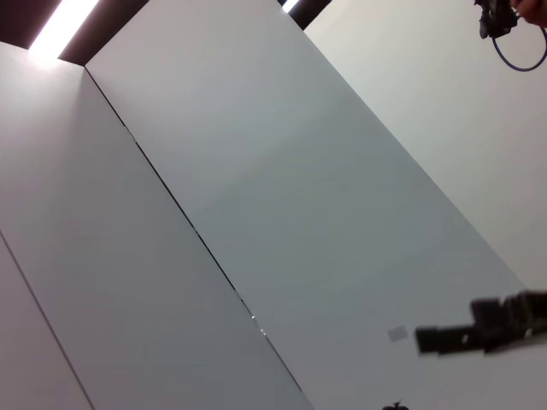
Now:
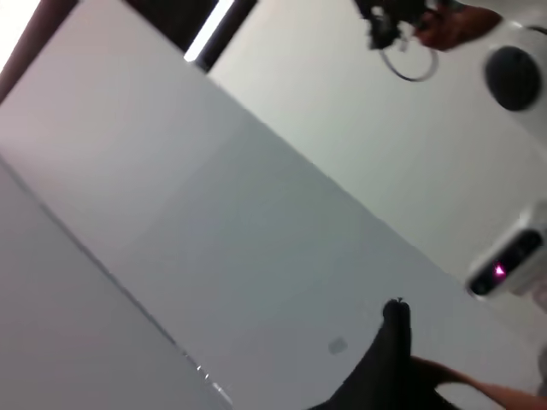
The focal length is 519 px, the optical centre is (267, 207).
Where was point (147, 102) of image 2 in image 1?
[253, 61]
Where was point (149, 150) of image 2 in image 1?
[246, 109]
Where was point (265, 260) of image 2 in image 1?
[340, 236]
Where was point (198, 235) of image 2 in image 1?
[279, 199]
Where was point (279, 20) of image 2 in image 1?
out of view
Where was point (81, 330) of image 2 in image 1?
[160, 266]
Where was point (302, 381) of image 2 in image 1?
[355, 358]
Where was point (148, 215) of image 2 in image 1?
[234, 171]
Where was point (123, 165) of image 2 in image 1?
[219, 118]
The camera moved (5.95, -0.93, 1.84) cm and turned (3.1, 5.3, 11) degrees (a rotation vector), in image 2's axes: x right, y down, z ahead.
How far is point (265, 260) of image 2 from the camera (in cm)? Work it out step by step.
Match in image 1: (340, 236)
Lens distortion: small
Corrected for the turn = (340, 236) rotated by (-3.1, -5.3, -11) degrees = (299, 254)
Parallax in x = 299 − 265 = 34 px
Pixels from centre = 299 − 267 = 32 px
Depth = (focal length × move right − pixels from centre × move ahead) ÷ parallax = (519 × 5.95 − 32 × 1.84) ÷ 34 = (3088.05 − 58.88) ÷ 34 = 3029.17 ÷ 34 = 89.1 cm
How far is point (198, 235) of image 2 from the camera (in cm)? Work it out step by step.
Match in image 1: (279, 199)
Lens distortion: small
Corrected for the turn = (279, 199) rotated by (-3.1, -5.3, -11) degrees = (232, 229)
Parallax in x = 232 − 198 = 34 px
Pixels from centre = 232 − 267 = -35 px
Depth = (focal length × move right − pixels from centre × move ahead) ÷ parallax = (519 × 5.95 − (-35) × 1.84) ÷ 34 = (3088.05 − (-64.4)) ÷ 34 = 3152.45 ÷ 34 = 92.7 cm
